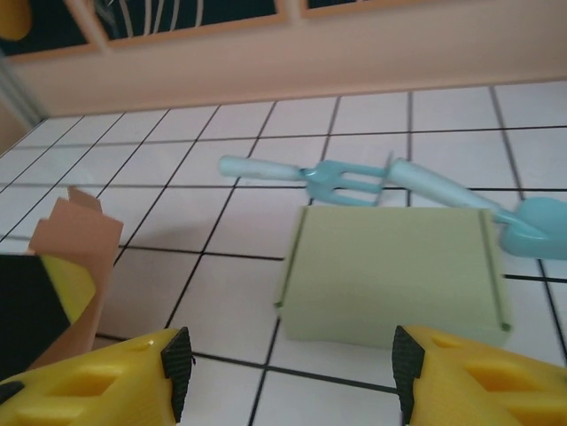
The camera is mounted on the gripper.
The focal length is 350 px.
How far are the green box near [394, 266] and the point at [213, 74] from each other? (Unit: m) They're about 0.471 m apart.
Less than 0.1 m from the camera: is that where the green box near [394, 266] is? no
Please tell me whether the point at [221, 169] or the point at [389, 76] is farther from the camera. My answer is the point at [389, 76].
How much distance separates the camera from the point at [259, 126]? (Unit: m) I'd estimate 0.509 m.
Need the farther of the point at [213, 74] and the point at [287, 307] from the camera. The farther one is the point at [213, 74].
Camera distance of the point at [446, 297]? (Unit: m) It's about 0.228 m away.
